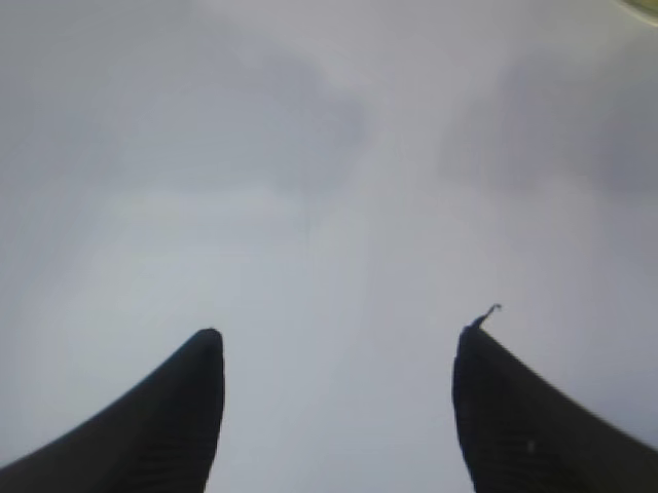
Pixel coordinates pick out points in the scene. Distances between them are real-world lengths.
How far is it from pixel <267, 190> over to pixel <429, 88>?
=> 9.1 cm
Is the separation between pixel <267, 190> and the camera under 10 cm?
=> No
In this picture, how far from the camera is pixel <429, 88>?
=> 23.9 cm
